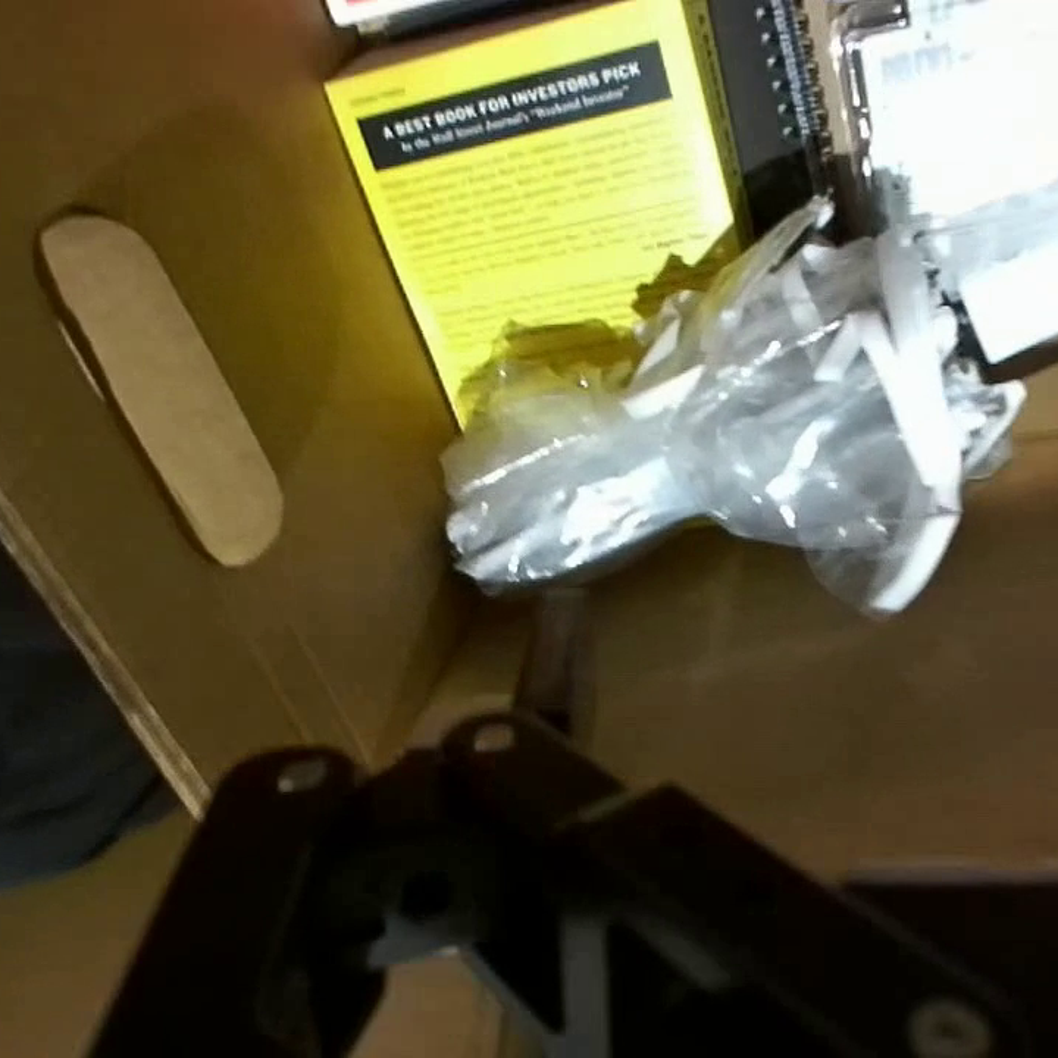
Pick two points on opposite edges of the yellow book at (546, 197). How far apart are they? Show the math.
True size: about 14.3 cm
Edges: (387, 246), (727, 142)
Size in the image = sqrt((727 - 387)^2 + (246 - 142)^2) = 356 px
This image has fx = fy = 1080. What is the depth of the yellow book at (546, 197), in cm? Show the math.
Distance from the camera = focal length * true size / size in the image = 1080 * 14.3 / 356 = 43.4 cm
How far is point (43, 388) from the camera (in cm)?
27.0
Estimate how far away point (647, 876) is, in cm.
8.7
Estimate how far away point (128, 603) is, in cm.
28.8
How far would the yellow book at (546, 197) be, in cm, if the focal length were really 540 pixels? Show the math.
Distance from the camera = focal length * true size / size in the image = 540 * 14.3 / 356 = 21.7 cm
